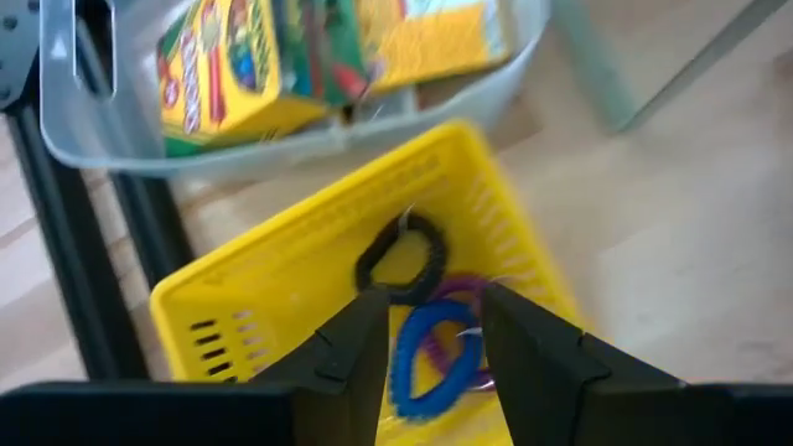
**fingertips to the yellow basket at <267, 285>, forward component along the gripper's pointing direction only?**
9.4 centimeters more.

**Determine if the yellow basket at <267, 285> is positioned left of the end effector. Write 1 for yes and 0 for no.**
1

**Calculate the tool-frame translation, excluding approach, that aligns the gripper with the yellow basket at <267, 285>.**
Move the gripper 8.2 centimeters left and 4.8 centimeters down.

